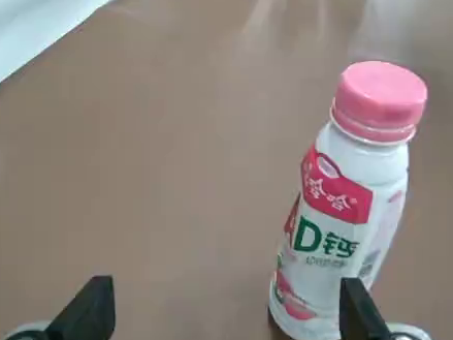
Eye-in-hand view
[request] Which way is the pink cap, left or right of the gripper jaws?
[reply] right
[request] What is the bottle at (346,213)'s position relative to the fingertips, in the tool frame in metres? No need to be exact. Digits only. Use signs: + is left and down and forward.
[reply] (-0.06, -0.01, 0.05)
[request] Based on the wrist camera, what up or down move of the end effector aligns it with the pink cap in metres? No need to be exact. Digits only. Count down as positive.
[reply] -0.07
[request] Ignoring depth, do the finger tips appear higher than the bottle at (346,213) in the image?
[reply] no
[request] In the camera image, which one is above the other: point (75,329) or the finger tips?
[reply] the finger tips
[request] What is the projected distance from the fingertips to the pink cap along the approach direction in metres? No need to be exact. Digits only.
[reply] 0.03
